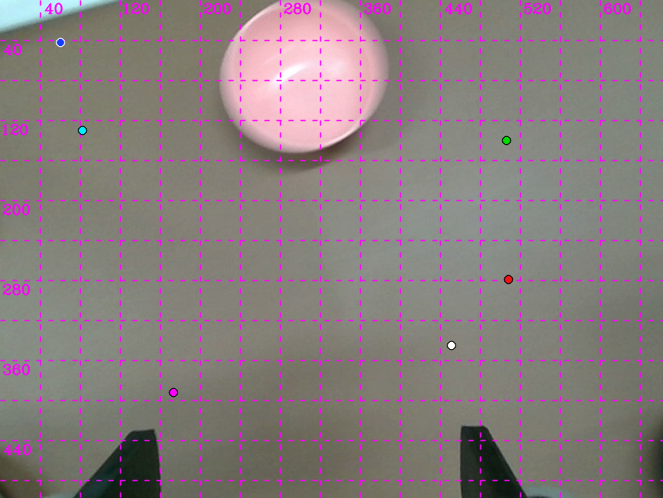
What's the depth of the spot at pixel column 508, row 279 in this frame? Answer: 47.6 cm
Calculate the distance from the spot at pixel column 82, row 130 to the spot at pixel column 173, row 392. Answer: 27.8 cm
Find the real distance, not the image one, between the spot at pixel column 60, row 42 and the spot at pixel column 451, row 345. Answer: 50.1 cm
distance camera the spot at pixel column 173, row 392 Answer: 49.5 cm
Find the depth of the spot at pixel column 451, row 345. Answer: 47.6 cm
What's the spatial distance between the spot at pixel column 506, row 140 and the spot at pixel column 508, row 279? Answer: 13.5 cm
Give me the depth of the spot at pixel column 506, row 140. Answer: 49.2 cm
